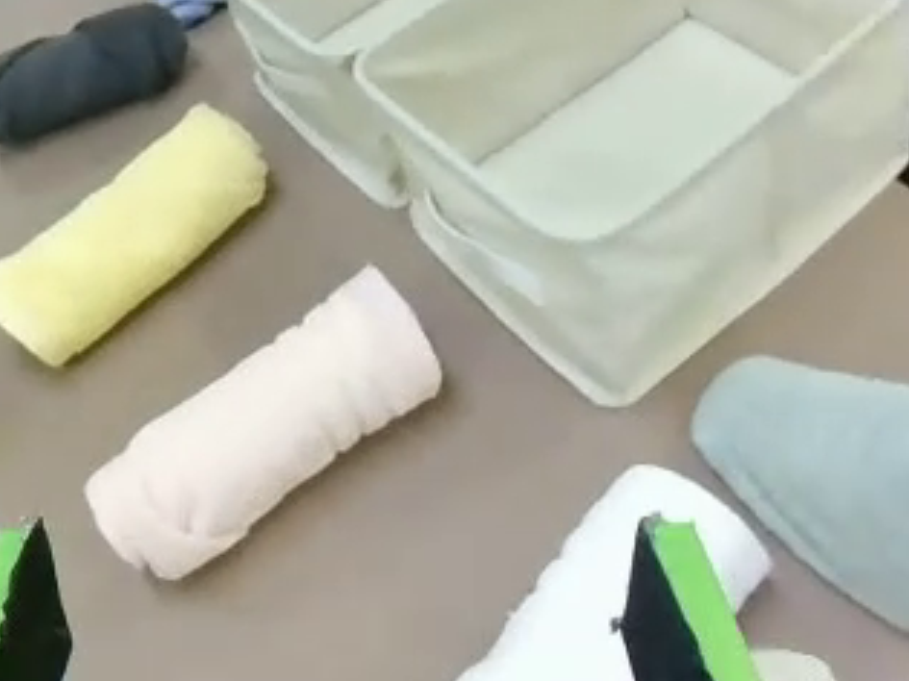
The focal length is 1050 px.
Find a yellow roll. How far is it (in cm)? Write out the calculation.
Pixel: (122, 232)
Edges: (6, 332), (254, 143)
Size in pixels = sqrt((254 - 6)^2 + (332 - 143)^2) = 312 px
Actual size: about 21.8 cm
Distance = focal length * actual size / size in pixels = 1050 * 21.8 / 312 = 73.4 cm
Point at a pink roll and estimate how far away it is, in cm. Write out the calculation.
Pixel: (266, 422)
Edges: (111, 542), (416, 319)
Size in pixels = sqrt((416 - 111)^2 + (542 - 319)^2) = 378 px
Actual size: about 21.0 cm
Distance = focal length * actual size / size in pixels = 1050 * 21.0 / 378 = 58.3 cm
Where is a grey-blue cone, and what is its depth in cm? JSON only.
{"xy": [884, 483], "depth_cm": 37.1}
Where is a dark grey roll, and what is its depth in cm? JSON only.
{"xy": [76, 67], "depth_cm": 86.9}
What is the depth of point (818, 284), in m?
0.58
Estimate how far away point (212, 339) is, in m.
0.71
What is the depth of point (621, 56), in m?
0.73
